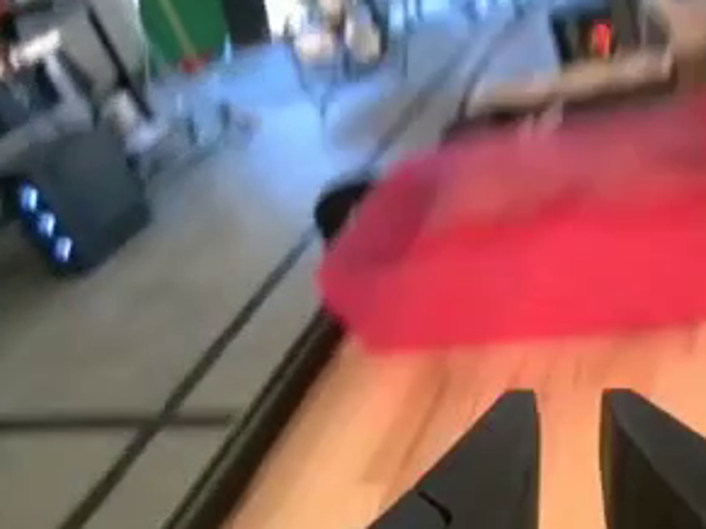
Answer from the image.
Is it the case that the spot at (141,306) is closer to the camera than the spot at (192,13)?
Yes.

Note to self: check how much farther the spot at (646,95) is from the camera than the spot at (581,287). Measure in metres. Number only.
0.25

what's the real distance the spot at (646,95) to the spot at (581,287)
Measure in metres. Number only.
0.33

Okay, the spot at (37,287) versus the spot at (115,13): which one's closer to the camera?
spot at (37,287)

If I'm looking through this camera, how far away is the spot at (52,350) (metres)? Number only.
3.04

